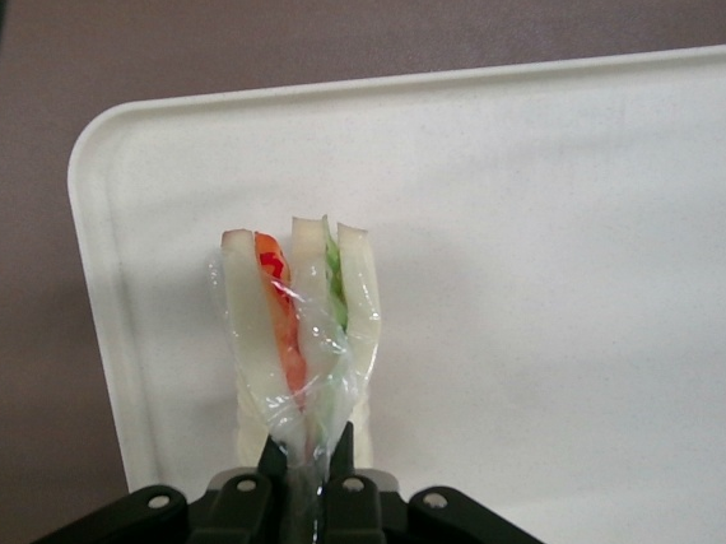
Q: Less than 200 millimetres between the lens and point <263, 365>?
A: Yes
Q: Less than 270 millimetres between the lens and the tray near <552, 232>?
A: Yes
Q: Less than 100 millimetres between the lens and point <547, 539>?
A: No
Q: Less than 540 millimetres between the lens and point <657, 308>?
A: Yes
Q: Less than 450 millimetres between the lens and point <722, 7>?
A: Yes
